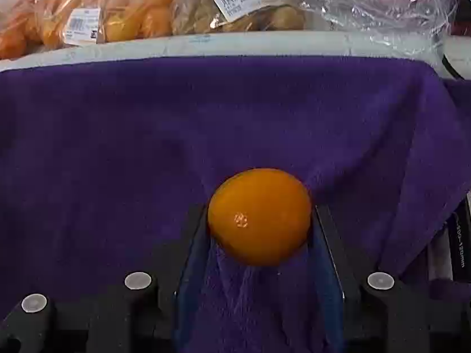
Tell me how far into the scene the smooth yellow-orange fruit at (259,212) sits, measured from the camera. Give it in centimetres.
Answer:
It's about 10.4 cm away.
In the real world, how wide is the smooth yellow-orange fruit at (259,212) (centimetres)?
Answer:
That'd be about 3.2 cm.
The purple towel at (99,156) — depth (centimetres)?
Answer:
Somewhere near 20.7 cm.
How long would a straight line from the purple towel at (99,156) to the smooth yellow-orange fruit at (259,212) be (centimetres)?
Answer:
About 14.5 cm, straight-line.
